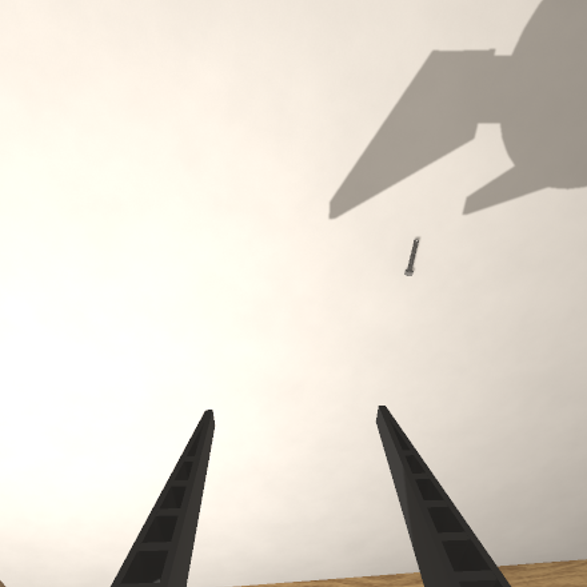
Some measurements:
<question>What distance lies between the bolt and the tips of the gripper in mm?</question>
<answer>176 mm</answer>
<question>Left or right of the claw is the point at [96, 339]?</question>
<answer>left</answer>
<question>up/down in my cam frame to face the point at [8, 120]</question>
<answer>up</answer>
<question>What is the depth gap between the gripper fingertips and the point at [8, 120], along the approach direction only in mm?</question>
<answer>138 mm</answer>
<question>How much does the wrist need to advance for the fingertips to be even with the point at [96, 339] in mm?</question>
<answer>141 mm</answer>
